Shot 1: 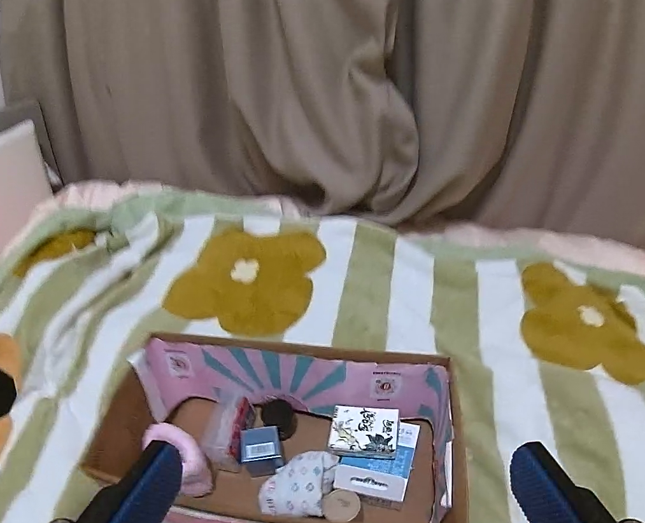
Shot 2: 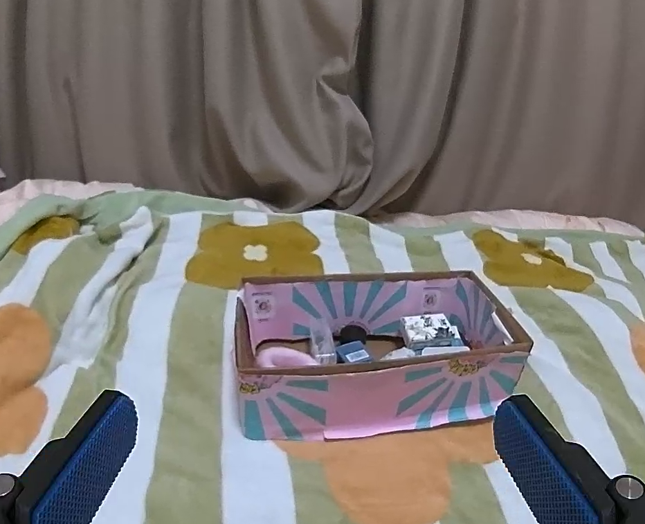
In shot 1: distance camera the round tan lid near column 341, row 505 The camera is 27.3 centimetres from the round tan lid near column 341, row 505.
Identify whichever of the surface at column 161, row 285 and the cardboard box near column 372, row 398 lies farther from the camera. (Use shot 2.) That would be the surface at column 161, row 285.
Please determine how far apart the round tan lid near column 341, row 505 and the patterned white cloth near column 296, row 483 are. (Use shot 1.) It comes to 4.3 centimetres.
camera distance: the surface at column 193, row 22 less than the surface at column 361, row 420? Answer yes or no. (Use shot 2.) no
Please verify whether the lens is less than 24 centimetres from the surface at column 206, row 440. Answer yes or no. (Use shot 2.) no
